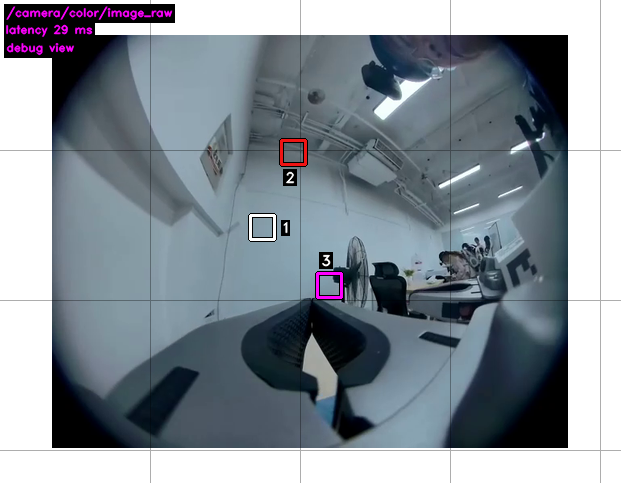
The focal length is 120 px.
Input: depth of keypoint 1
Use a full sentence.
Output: From where the picture was taken, keypoint 1 is about 1.52 m away.
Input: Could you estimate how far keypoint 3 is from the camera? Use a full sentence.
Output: The distance from the camera to keypoint 3 comes out to 1.71 m.
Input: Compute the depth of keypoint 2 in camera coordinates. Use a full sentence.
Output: Keypoint 2 appears at a camera distance of 1.96 m.
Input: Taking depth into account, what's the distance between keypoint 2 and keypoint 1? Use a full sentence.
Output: The distance separating keypoint 2 and keypoint 1 is roughly 1.55 m.
